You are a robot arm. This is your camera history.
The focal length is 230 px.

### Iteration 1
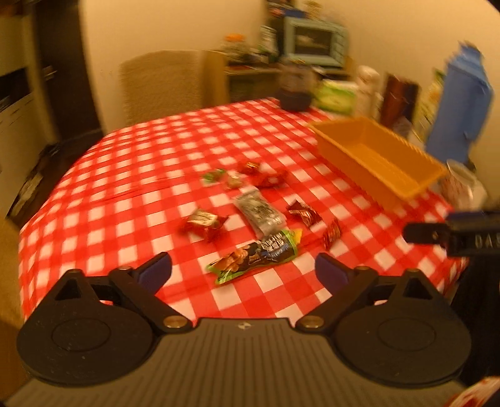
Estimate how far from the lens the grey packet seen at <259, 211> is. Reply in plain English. I'd say 33.3cm.
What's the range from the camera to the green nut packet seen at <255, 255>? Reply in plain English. Approximately 27.6cm.

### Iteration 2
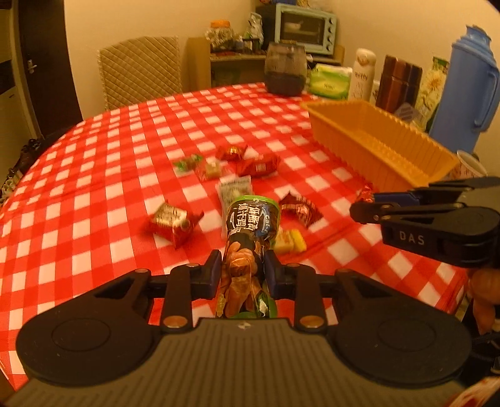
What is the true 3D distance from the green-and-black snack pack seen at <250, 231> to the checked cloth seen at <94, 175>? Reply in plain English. approx 31.0cm
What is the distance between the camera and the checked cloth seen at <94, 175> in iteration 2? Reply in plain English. That's 33.0cm.
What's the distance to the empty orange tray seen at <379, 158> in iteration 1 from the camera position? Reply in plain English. About 49.2cm from the camera.
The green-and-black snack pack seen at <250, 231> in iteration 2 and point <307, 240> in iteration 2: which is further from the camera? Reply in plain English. Point <307, 240> in iteration 2 sits farther back.
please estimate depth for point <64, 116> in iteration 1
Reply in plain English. Close to 225.0cm.
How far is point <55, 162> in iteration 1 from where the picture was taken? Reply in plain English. About 204.0cm from the camera.
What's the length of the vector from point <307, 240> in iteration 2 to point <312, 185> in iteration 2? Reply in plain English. That's roughly 10.4cm.
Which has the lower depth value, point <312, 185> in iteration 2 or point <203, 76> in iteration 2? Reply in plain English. Should be point <312, 185> in iteration 2.
